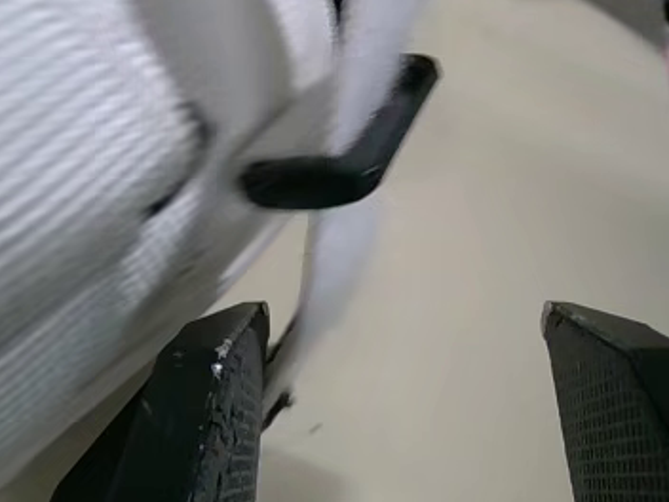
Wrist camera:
point column 232, row 37 distance to camera (inches): 3.3
point column 320, row 419 / point column 272, row 185 distance (inches): 2.5
distance camera to point column 156, row 175 (inches): 2.6
more distant: point column 179, row 366 or point column 320, row 419: point column 320, row 419
point column 272, row 185 or point column 210, row 288 farther away: point column 210, row 288
viewer distance to point column 276, row 109 (inches): 3.5
